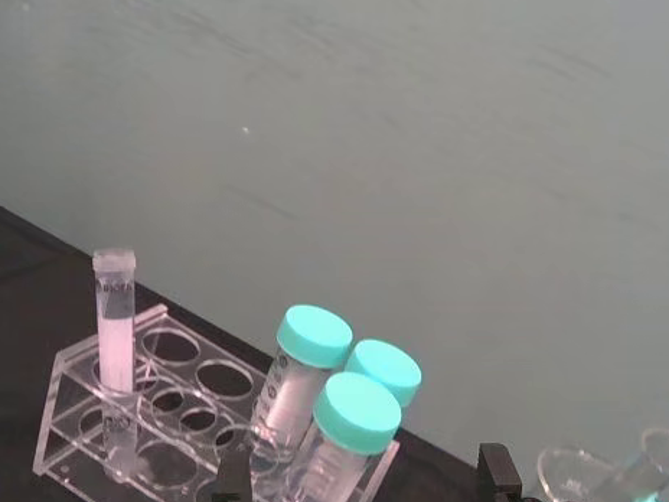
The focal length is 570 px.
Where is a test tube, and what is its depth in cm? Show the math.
Position in the image: (113, 342)
Opposite edges: (113, 248), (118, 480)
Size in pixels = √((118 − 113)² + (480 − 248)²) = 232 px
Actual size ≈ 10.7 cm
Distance = focal length × actual size ÷ size in pixels = 570 × 10.7 ÷ 232 = 26.3 cm
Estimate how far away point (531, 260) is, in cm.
70.3
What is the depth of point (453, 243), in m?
0.732
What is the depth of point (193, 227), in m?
0.854
